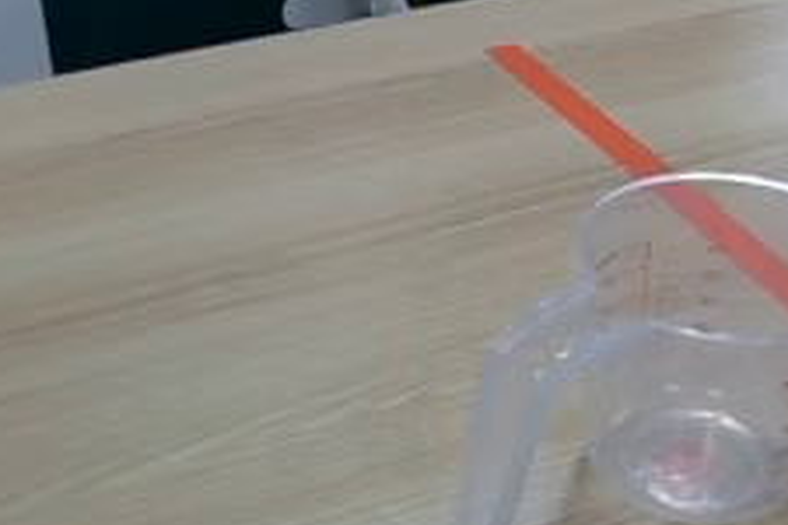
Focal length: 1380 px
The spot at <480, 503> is 2.5 centimetres above the table.
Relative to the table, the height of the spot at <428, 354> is 0.0 centimetres.
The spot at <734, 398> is 6.1 centimetres above the table.
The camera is 31.3 centimetres above the table.
